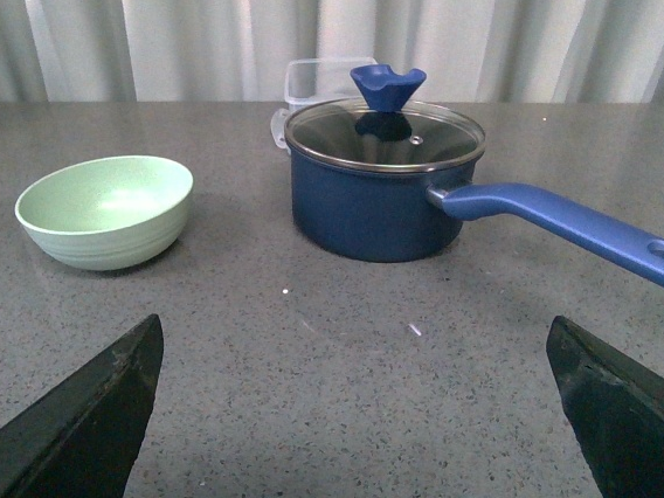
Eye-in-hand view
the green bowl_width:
0.13m.
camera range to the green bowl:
0.43m.
